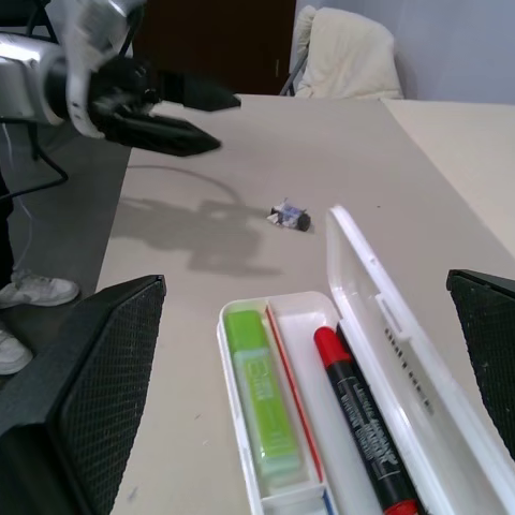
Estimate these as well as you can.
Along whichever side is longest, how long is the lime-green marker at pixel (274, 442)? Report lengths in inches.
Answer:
Measured end to end, the lime-green marker at pixel (274, 442) is approximately 4.5 in.
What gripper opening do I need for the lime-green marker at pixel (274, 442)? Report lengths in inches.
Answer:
The width of the lime-green marker at pixel (274, 442) is 0.9 in.
